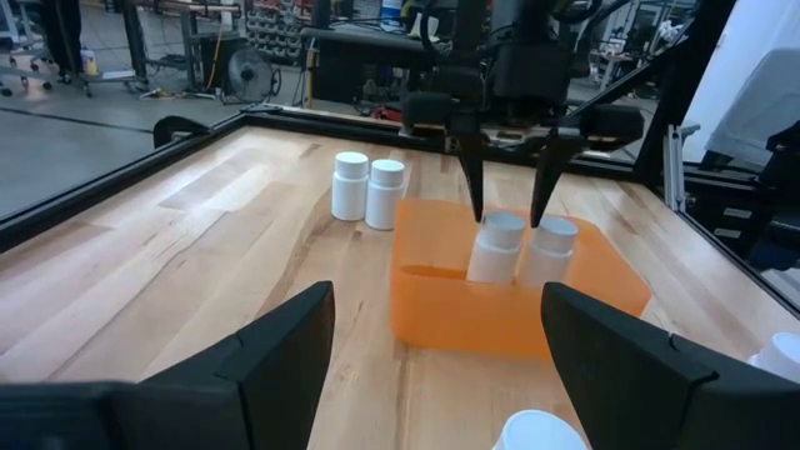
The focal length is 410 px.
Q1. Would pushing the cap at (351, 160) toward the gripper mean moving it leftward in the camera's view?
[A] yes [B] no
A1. [B] no

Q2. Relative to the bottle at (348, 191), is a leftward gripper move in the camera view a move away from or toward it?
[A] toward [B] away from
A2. [A] toward

